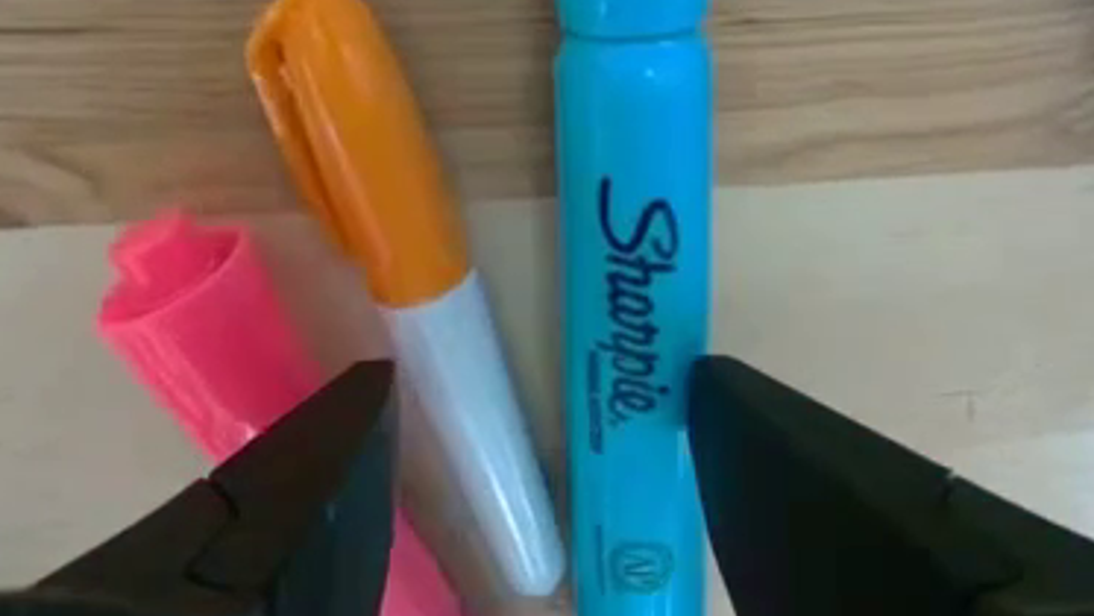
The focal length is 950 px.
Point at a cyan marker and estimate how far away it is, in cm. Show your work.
Position in the image: (623, 350)
Edge pixels: (561, 220), (711, 220)
Span in the image = 711 - 561 = 150 px
Physical span: about 1.7 cm
Depth = focal length * physical span / span in the image = 950 * 1.7 / 150 = 10.8 cm
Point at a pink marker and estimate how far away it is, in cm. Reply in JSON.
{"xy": [212, 365], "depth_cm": 10.6}
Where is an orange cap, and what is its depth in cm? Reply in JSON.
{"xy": [403, 291], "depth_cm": 10.6}
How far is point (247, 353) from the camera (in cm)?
10.7
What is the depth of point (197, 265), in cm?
10.7
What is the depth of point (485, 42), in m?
0.108
